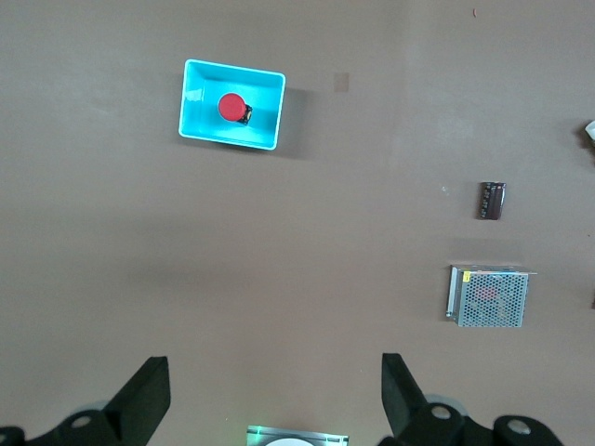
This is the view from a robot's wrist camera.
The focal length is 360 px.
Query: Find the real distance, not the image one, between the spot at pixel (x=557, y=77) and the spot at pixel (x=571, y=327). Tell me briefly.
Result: My estimate is 17.1 inches.
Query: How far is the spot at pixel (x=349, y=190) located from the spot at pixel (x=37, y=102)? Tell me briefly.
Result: It's about 20.9 inches.
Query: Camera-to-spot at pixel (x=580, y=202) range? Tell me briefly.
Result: Approximately 23.9 inches.
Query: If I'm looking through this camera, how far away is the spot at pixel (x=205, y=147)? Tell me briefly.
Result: The spot at pixel (x=205, y=147) sits about 23.4 inches away.
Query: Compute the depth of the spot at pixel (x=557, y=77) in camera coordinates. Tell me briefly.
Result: Looks like 22.5 inches.
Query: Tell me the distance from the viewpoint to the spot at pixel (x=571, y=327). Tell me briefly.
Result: Estimated at 25.4 inches.
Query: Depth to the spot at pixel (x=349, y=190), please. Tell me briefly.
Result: The camera is 23.8 inches from the spot at pixel (x=349, y=190).
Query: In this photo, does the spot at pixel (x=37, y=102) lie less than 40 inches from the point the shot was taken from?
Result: Yes.
